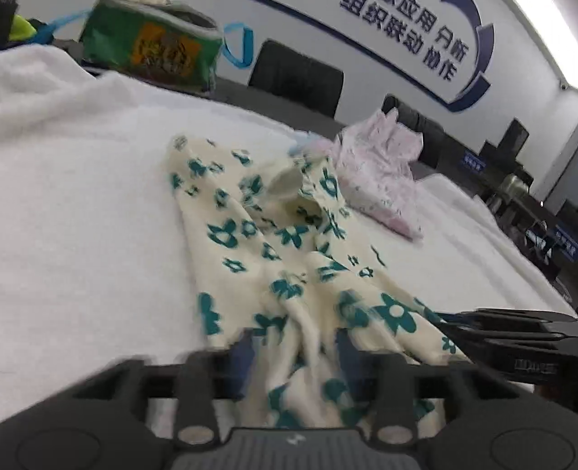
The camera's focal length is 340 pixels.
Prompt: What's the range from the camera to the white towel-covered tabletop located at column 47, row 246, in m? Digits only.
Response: 0.164

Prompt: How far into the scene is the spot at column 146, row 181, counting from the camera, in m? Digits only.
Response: 0.270

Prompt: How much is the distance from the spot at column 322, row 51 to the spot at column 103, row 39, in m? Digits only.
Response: 2.298

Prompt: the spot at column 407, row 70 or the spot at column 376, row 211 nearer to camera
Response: spot at column 376, row 211

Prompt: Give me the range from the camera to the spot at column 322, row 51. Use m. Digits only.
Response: 2.404

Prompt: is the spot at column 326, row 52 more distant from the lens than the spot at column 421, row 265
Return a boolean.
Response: True

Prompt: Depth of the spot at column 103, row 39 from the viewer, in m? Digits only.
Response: 0.477

